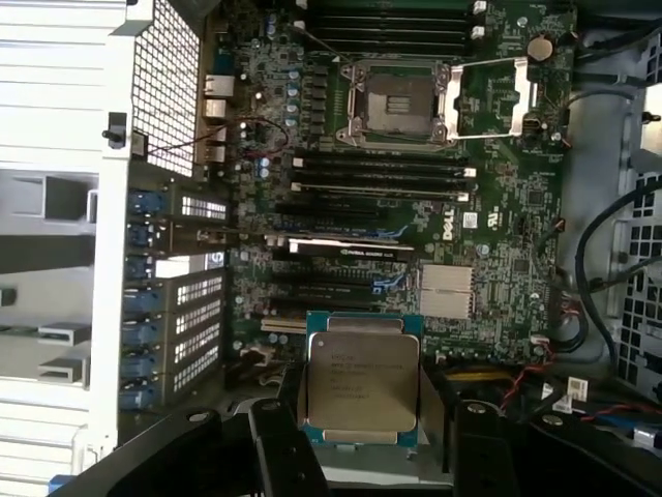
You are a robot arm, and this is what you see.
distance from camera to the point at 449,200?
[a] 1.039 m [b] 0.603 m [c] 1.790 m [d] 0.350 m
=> d
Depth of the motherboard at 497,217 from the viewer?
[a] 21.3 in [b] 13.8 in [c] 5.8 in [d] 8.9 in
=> b
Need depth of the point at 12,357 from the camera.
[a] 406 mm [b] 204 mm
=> a
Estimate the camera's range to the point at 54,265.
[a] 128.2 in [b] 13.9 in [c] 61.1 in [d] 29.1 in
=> b
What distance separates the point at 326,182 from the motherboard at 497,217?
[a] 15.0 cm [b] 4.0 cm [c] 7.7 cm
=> a
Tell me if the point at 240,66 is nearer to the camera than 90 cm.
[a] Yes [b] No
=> a
